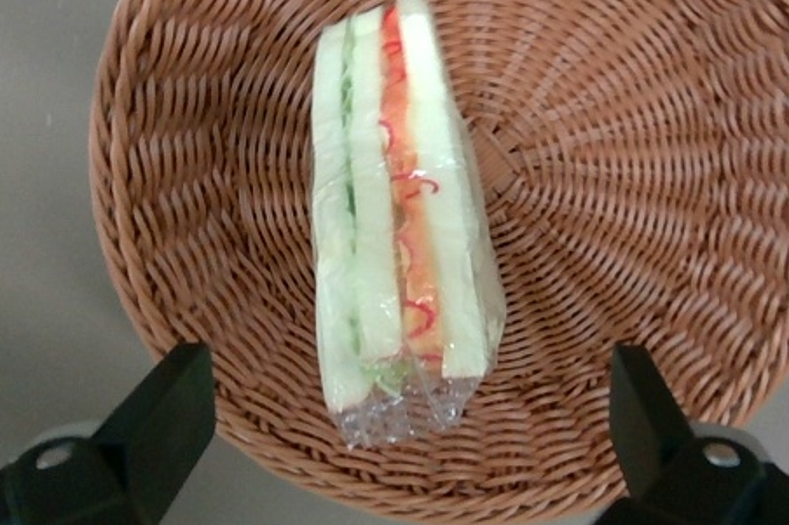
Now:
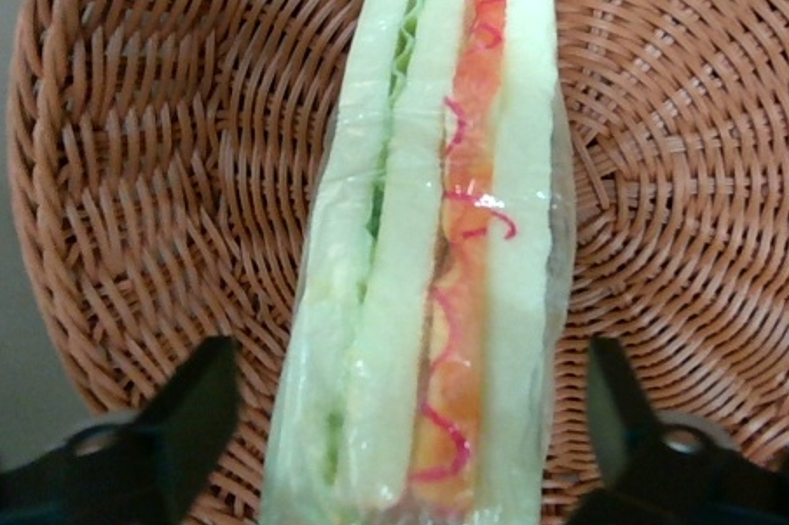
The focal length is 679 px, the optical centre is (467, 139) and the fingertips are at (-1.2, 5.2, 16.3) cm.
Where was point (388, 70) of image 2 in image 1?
[339, 113]
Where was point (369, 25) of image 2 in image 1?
[320, 88]
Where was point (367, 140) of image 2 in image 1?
[335, 158]
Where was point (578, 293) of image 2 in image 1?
[520, 238]
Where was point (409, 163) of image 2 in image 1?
[364, 164]
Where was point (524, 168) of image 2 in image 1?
[435, 148]
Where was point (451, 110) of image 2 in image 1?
[383, 126]
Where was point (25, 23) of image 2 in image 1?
[94, 143]
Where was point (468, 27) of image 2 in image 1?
[384, 72]
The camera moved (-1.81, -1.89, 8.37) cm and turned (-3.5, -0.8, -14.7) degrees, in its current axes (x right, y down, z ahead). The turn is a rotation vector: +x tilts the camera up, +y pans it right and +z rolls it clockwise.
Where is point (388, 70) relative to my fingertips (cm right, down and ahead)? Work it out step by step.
Match in image 1: (339, 113)
Lens distortion: small
Corrected for the turn = (339, 113) rotated by (3.5, 0.8, 14.7) degrees = (364, 41)
Shift in y = 41 - 70 = -29 px
Pixels from centre = 41 - 139 = -98 px
Depth = (focal length * move down - pixels from centre * move ahead) / shift = (679 * (-1.89) - (-98) * 8.37) / (-29) = (-1283.31 - (-820.26)) / (-29) = -463.05 / (-29) = 16.0 cm
Right of the camera = (x - centre x) * depth / focal length = (388 - 467) * 16.0 / 679 = -1.9 cm
Down from the camera = (y - centre y) * depth / focal length = (70 - 139) * 16.0 / 679 = -1.6 cm
Offset = (right, down, depth) - fingertips = (-1.9, -1.6, 16.0) - (-1.2, 5.2, 16.3) = (-0.7, -6.8, -0.3) cm
Between the fingers? no
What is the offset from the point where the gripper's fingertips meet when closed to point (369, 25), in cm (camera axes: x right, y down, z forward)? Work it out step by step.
Match in image 1: (320, 88)
Lens distortion: small, but the parallax is too slight for a reliable depth
Estimated depth ≈ 17.1 cm
Right of the camera = (x - centre x) * depth / focal length = (369 - 467) * 17.1 / 679 = -2.5 cm
Down from the camera = (y - centre y) * depth / focal length = (25 - 139) * 17.1 / 679 = -2.9 cm
Offset = (right, down, depth) - fingertips = (-2.5, -2.9, 17.1) - (-1.2, 5.2, 16.3) = (-1.3, -8.1, 0.8) cm
Between the fingers? no
